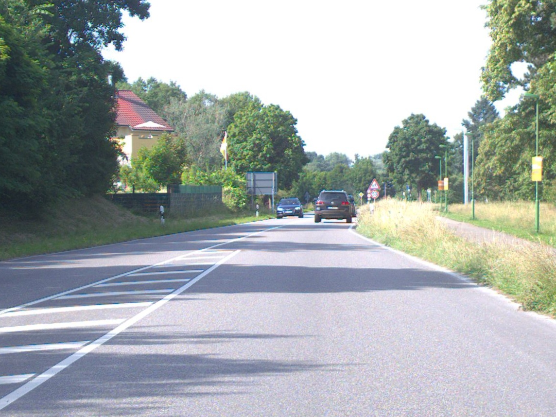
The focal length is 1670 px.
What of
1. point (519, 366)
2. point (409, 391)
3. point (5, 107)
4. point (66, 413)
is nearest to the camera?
point (66, 413)

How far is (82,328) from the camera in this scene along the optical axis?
61.8 feet

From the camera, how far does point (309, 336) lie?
1779 cm

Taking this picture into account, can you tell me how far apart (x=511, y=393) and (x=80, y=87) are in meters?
56.2

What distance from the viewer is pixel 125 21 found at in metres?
66.1

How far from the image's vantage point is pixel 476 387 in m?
13.5

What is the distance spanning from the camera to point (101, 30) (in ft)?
219

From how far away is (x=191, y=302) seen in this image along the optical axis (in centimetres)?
2312

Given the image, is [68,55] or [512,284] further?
[68,55]

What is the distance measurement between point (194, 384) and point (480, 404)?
247cm

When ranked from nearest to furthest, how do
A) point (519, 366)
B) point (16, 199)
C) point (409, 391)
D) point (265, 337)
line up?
point (409, 391), point (519, 366), point (265, 337), point (16, 199)

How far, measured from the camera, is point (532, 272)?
77.8 ft

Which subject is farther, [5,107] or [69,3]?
[69,3]

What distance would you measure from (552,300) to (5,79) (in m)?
31.3

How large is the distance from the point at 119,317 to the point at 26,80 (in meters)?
33.2

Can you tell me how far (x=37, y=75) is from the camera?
172ft

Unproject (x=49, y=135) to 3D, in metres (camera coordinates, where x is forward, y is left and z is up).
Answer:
(58.05, 7.97, 2.52)

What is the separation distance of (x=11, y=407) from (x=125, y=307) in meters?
10.2

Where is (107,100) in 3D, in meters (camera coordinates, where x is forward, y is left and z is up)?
(72.20, 7.41, 4.63)

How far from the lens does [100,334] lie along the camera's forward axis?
59.5ft

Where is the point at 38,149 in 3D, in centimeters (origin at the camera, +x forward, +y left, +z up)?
(5155, 741, 180)

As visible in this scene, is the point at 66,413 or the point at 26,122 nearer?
the point at 66,413

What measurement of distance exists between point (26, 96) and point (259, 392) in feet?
134
